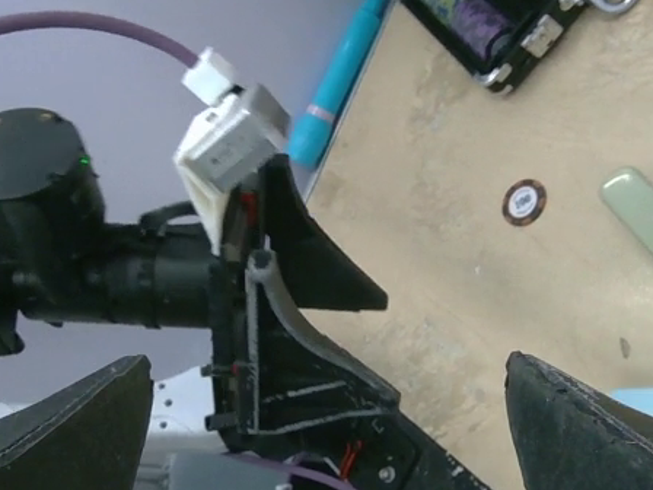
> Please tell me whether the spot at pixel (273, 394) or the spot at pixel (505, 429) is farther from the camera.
Of the spot at pixel (273, 394) and the spot at pixel (505, 429), the one sitting further away is the spot at pixel (505, 429).
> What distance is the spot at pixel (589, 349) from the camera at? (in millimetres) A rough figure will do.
The image puts the spot at pixel (589, 349) at a depth of 443 mm.
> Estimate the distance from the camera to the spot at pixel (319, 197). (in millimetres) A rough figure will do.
The spot at pixel (319, 197) sits 758 mm from the camera.
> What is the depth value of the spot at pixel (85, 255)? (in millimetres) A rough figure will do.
Along the camera's viewing axis, the spot at pixel (85, 255) is 321 mm out.
